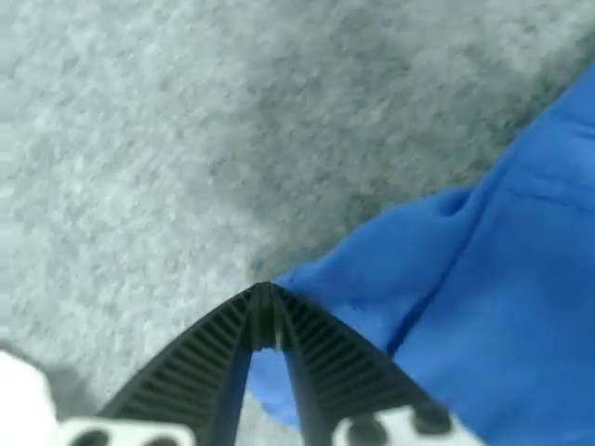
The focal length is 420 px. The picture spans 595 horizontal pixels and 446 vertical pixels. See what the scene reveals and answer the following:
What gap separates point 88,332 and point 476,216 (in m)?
0.154

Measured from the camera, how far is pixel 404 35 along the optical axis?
0.134 metres

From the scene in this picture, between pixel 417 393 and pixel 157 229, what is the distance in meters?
0.113

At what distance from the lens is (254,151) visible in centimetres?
14.9

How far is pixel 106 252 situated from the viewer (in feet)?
0.543

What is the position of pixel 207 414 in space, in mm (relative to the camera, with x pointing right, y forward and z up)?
(-17, 81, -36)

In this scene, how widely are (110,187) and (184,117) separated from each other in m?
0.040

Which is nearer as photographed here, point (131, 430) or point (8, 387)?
point (131, 430)

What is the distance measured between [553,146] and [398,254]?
0.055 meters

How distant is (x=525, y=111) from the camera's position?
0.131 m

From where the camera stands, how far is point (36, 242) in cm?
17.0

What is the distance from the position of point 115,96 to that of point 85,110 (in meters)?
0.013

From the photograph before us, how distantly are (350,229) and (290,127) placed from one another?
0.135 feet

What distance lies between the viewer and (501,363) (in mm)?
136

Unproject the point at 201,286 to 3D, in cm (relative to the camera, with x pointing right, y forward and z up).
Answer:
(-3.6, 16.1, -2.4)

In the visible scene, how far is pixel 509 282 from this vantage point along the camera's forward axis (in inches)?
5.24

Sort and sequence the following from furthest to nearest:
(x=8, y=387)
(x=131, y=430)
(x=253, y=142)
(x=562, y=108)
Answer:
1. (x=8, y=387)
2. (x=253, y=142)
3. (x=562, y=108)
4. (x=131, y=430)

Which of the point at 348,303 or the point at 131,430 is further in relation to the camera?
the point at 348,303

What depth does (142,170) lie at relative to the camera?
6.20 inches

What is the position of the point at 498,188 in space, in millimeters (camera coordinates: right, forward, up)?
(62, 130, 11)

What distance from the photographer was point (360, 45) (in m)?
0.137

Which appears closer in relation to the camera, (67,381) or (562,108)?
(562,108)

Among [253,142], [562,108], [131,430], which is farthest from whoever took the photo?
[253,142]
